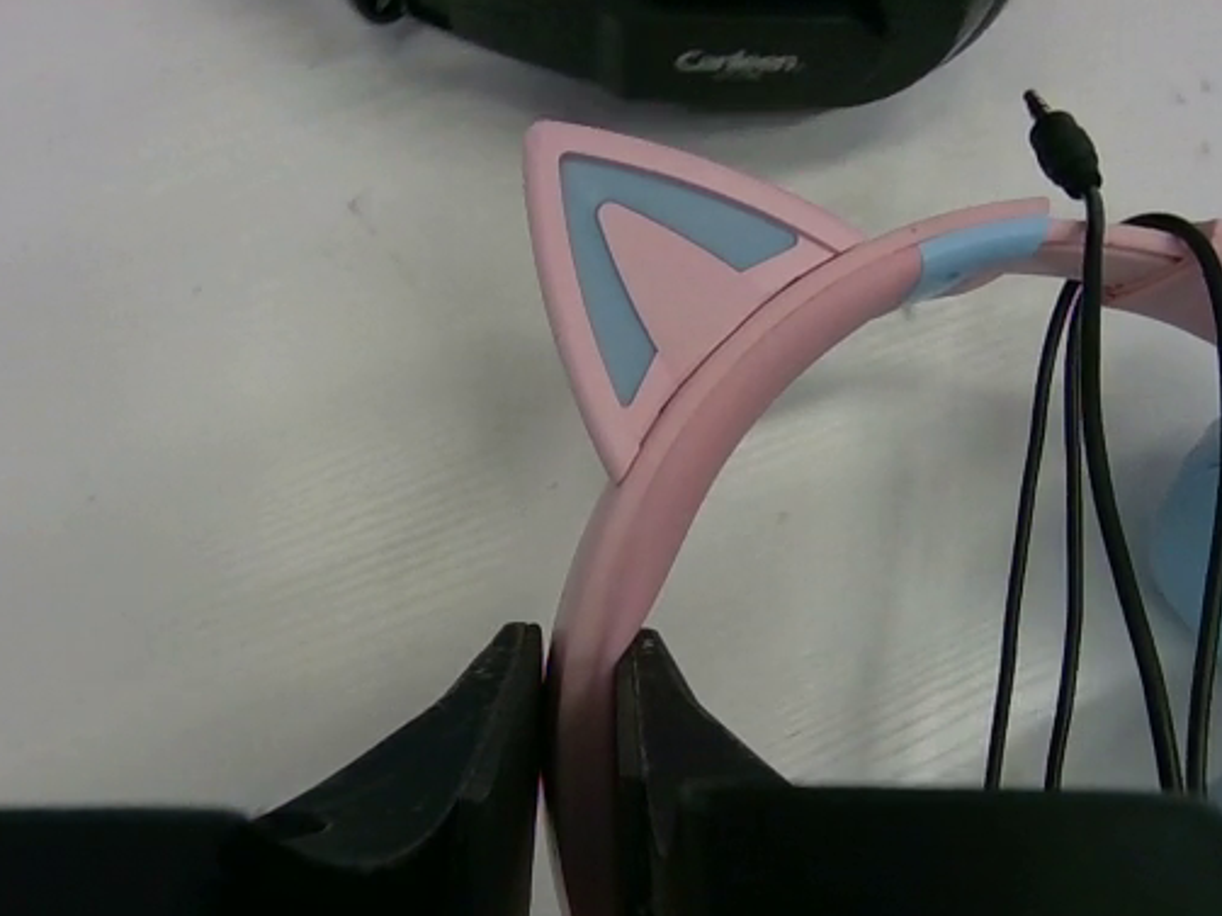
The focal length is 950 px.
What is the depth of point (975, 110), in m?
0.217
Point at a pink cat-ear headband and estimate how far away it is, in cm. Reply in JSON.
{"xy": [698, 285], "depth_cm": 13.1}
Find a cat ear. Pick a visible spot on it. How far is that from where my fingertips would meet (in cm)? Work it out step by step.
Where the fingertips would meet: pixel (578, 652), depth ≈ 14.9 cm
Cat ear: pixel (662, 244), depth ≈ 13.2 cm
Forward = object depth - fingertip depth = 13.2 - 14.9 = -1.7 cm
Right of the fingertips ≈ 1.2 cm
Down from the fingertips ≈ -5.8 cm
Distance = √(forward² + right² + down²) = √((-1.7)² + 1.2² + (-5.8)²) = 6.2 cm
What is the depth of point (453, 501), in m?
0.203
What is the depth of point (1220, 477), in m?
0.153
